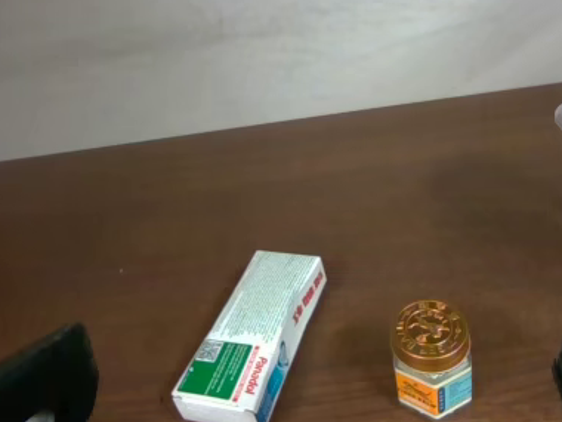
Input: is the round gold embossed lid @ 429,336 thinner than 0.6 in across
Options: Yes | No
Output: No
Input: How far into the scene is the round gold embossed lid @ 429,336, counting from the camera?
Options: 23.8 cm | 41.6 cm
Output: 23.8 cm
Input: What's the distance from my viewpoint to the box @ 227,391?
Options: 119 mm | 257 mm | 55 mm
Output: 257 mm
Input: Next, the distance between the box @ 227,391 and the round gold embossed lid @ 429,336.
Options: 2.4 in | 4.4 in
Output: 4.4 in
